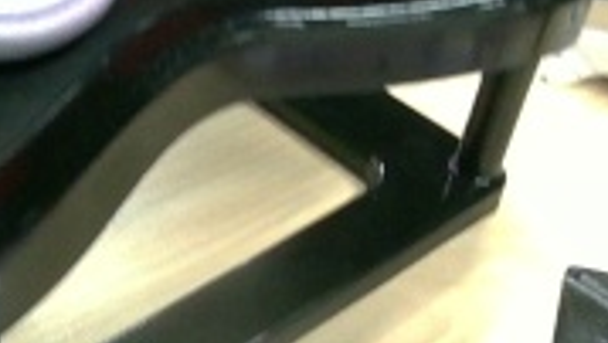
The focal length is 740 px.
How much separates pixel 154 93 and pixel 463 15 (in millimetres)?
77

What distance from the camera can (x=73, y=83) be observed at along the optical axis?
13.3cm

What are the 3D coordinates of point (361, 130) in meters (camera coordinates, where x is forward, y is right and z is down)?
(0.298, 0.021, -0.015)

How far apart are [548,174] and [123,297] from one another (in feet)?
0.57

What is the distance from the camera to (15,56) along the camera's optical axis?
13.4 cm

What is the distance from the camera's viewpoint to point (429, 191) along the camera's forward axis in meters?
0.27

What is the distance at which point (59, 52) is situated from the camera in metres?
0.14

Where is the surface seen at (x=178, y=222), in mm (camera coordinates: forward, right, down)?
(261, -45, 18)

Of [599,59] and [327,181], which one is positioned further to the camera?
[599,59]

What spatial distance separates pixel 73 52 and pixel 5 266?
1.80 inches

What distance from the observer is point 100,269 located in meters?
0.24

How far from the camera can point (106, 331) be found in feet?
0.73

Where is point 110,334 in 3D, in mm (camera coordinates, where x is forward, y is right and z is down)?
(221, -60, 51)

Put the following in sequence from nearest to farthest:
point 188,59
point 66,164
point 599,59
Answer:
point 66,164 < point 188,59 < point 599,59

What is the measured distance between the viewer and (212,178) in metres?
0.28

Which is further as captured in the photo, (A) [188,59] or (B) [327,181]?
(B) [327,181]

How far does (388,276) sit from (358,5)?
109mm

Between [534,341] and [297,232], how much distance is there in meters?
0.08

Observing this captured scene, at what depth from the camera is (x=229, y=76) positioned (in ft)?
0.52

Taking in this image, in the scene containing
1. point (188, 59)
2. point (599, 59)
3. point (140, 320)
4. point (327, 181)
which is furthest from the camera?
point (599, 59)

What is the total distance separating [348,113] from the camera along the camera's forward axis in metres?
0.31
